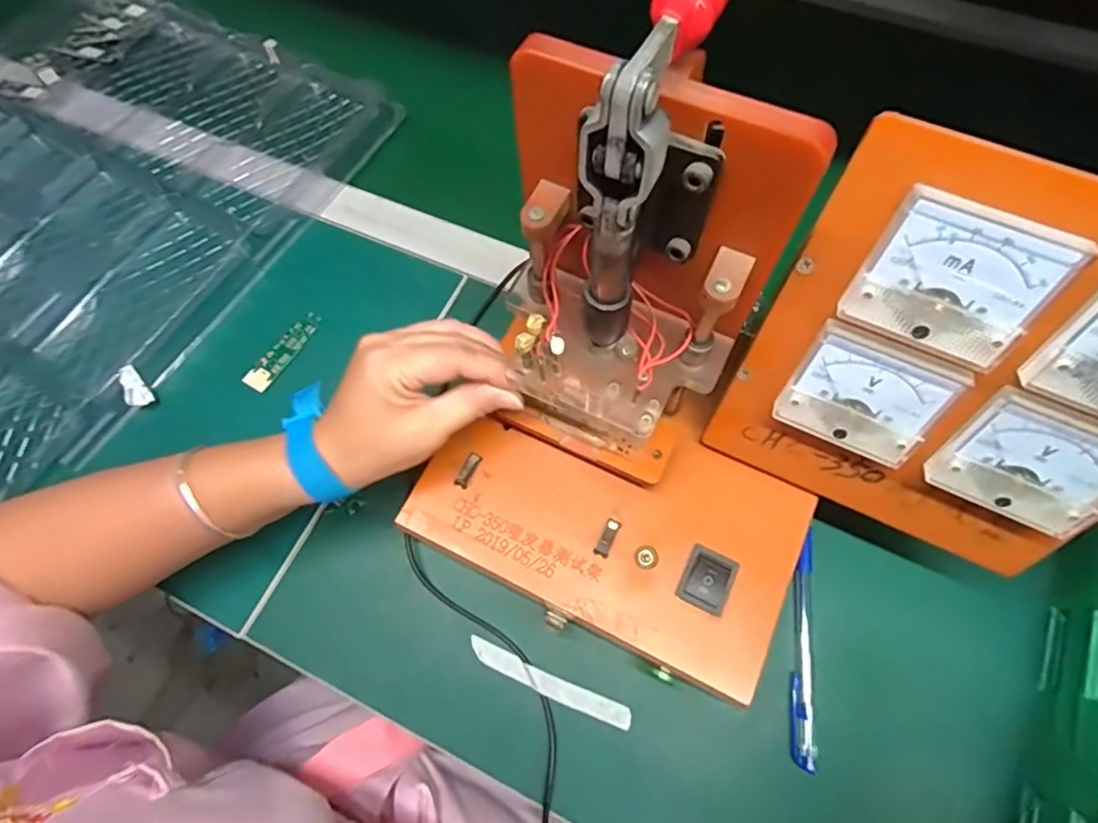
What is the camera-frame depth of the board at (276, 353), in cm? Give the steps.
Edges: (315, 313), (250, 389)
True size parallel to the image plane ~ 7.7 cm
Size in the image = sqrt((315 - 250)**2 + (389 - 313)**2) = 100 px
Focal length ~ 570 px
Depth = focal length * true size / size in the image = 570 * 7.7 / 100 = 43.9 cm
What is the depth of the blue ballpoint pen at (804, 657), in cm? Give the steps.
Edges: (807, 532), (806, 773)
True size parallel to the image plane ~ 14.7 cm
Size in the image = sqrt((807 - 806)**2 + (773 - 532)**2) = 241 px
Depth = focal length * true size / size in the image = 570 * 14.7 / 241 = 34.8 cm
